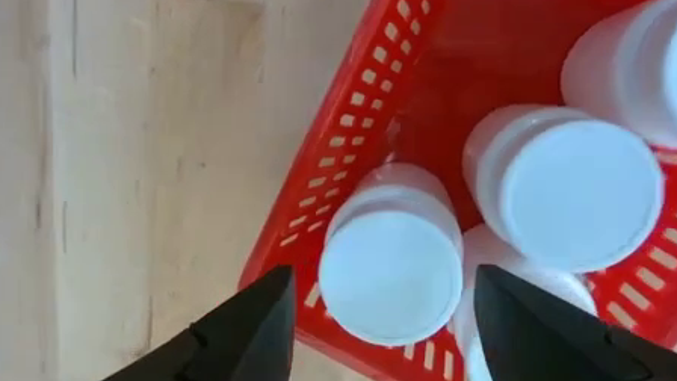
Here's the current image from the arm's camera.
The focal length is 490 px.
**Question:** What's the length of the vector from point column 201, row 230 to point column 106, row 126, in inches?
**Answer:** About 2.3 in.

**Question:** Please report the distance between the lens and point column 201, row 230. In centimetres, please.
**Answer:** About 20.6 cm.

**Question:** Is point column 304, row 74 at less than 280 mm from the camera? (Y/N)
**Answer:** Y.

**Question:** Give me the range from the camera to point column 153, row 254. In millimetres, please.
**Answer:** About 211 mm.

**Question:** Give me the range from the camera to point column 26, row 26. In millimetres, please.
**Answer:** About 203 mm.

